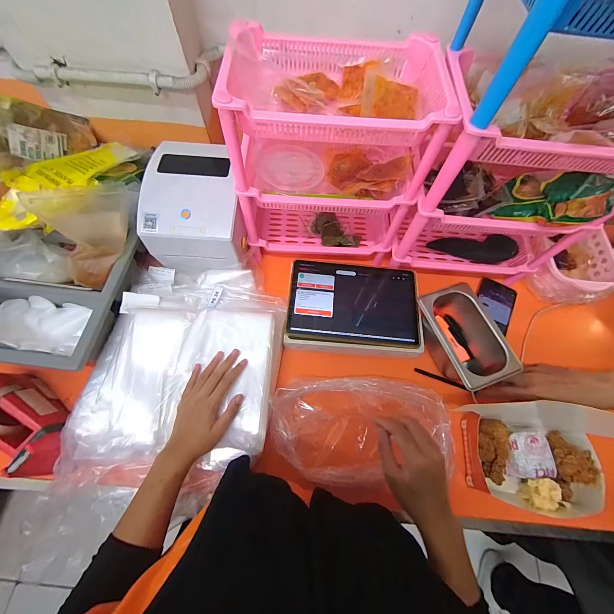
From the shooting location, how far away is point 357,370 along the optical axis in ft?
1.796

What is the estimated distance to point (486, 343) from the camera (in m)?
0.509

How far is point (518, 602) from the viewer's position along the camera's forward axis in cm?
88.2

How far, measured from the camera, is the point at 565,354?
806 mm

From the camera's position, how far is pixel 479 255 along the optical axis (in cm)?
64.5

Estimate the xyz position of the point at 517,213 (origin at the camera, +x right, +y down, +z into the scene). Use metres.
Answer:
(0.365, -0.161, 0.482)

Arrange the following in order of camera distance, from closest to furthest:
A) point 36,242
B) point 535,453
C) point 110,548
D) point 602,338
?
point 110,548, point 535,453, point 36,242, point 602,338

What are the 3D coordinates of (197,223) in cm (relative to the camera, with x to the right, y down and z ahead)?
(-19.3, -14.7, 49.0)

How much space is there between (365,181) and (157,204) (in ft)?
1.205

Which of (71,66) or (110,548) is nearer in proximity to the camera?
(110,548)

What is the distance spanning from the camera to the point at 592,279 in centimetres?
60.9

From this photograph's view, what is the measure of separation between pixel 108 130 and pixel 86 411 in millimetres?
597

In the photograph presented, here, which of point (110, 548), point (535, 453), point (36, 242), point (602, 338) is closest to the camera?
point (110, 548)

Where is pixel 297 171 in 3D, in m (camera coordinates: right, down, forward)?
(-0.017, -0.259, 0.532)

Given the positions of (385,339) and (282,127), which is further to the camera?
(385,339)

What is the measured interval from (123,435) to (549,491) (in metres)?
0.661

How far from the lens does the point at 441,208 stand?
1.542 feet

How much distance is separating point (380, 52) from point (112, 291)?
0.589 meters

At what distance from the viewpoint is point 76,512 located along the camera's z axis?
40.6cm

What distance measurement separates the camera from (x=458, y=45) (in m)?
0.394

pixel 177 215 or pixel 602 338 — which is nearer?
pixel 177 215

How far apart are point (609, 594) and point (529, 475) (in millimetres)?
425

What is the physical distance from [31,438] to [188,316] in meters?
0.279
